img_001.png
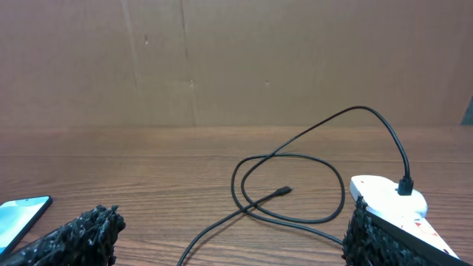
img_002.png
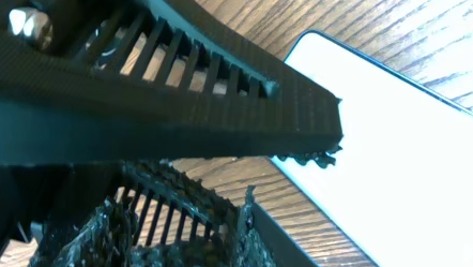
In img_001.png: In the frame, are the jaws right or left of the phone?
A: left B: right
B

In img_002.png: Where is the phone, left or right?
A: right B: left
A

